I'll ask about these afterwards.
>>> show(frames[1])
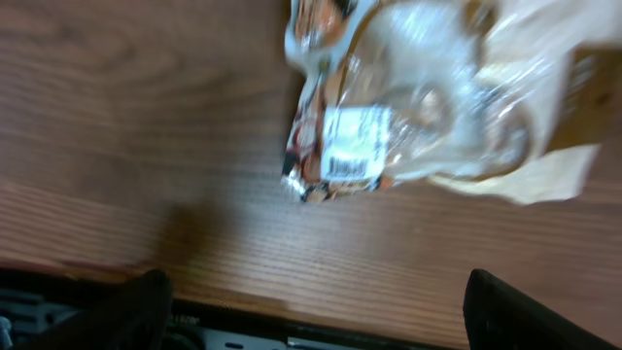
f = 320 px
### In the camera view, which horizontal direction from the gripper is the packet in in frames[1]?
right

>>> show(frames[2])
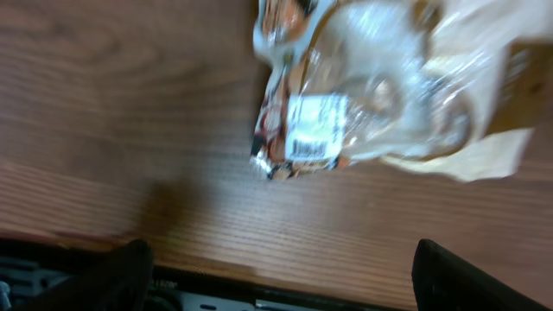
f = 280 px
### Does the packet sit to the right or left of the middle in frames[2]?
right

